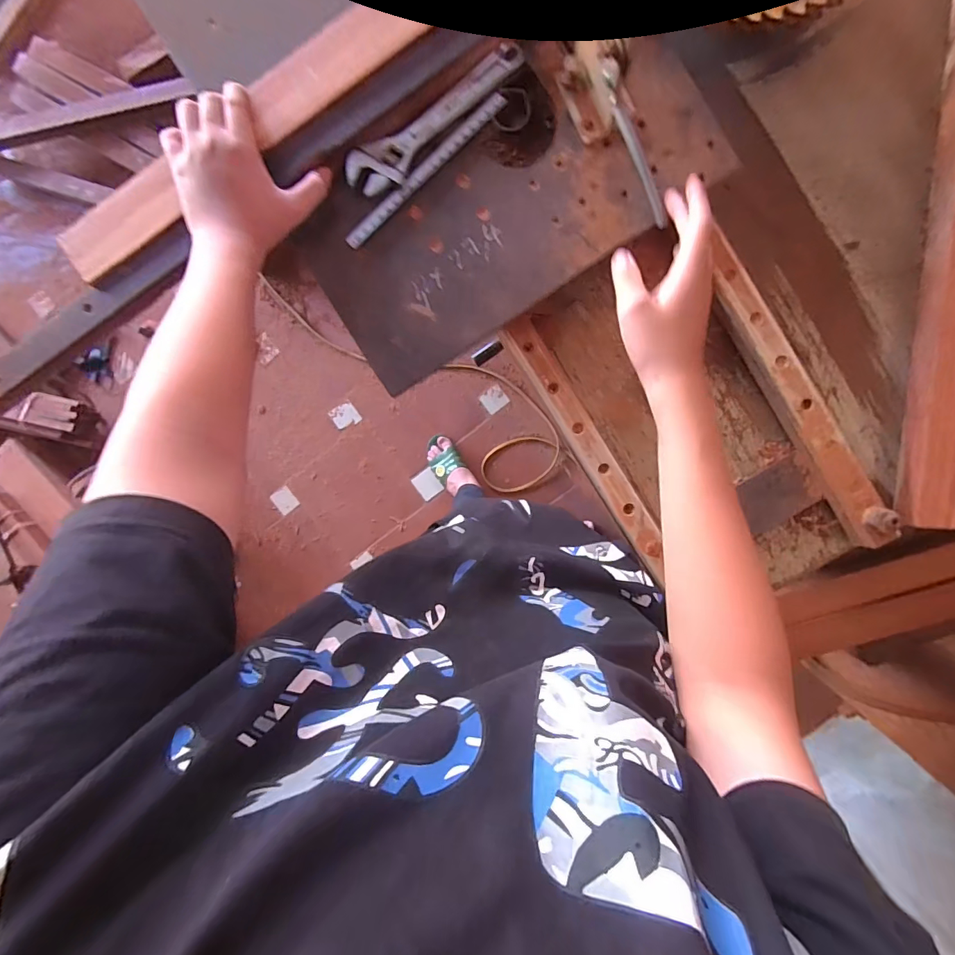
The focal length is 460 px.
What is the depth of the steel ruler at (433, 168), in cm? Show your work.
Edges: (348, 245), (504, 95)
Actual size across the line of sight ~ 20.9 cm
Apparent size = sqrt((504 - 348)**2 + (245 - 95)**2) = 216 px
Depth = focal length * actual size / apparent size = 460 * 20.9 / 216 = 44.5 cm
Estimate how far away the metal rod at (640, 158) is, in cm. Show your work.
Edges: (616, 102), (666, 228)
Actual size across the line of sight ~ 11.8 cm
Apparent size = sqrt((666 - 616)**2 + (228 - 102)**2) = 136 px
Depth = focal length * actual size / apparent size = 460 * 11.8 / 136 = 39.9 cm
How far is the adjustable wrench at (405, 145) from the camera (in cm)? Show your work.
Edges: (349, 186), (524, 60)
Actual size across the line of sight ~ 20.6 cm
Apparent size = sqrt((524 - 349)**2 + (186 - 60)**2) = 216 px
Depth = focal length * actual size / apparent size = 460 * 20.6 / 216 = 43.9 cm
